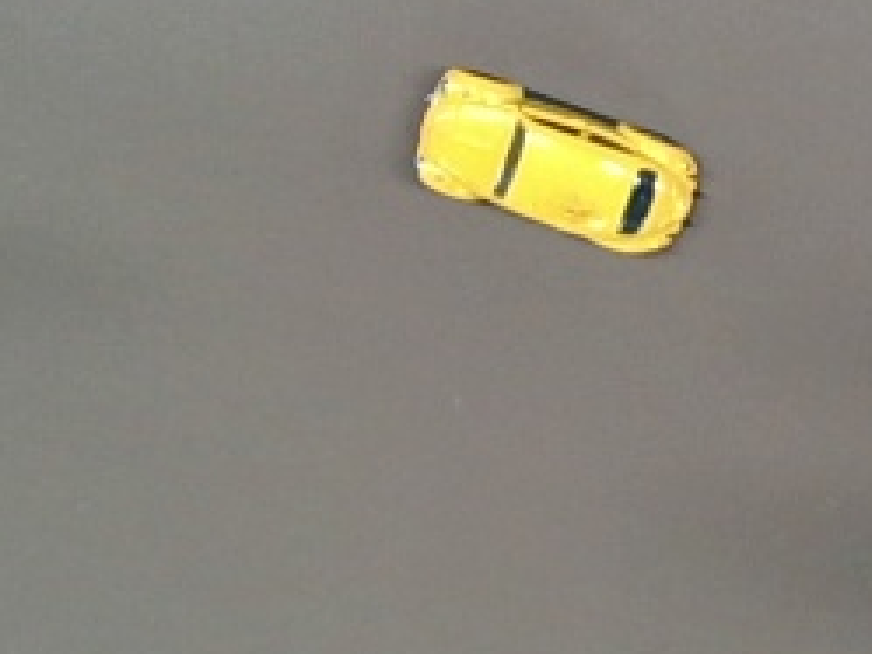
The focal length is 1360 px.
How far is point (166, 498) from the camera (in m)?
0.568
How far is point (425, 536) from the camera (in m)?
0.566
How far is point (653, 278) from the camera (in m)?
0.539
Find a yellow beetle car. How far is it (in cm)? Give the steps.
Position in the image: (607, 180)
Endpoints: (425, 120), (691, 209)
Apparent span = √((691 − 425)² + (209 − 120)²) = 280 px
Actual span ≈ 10.5 cm
Depth = focal length × actual span ÷ apparent span = 1360 × 10.5 ÷ 280 = 51.0 cm
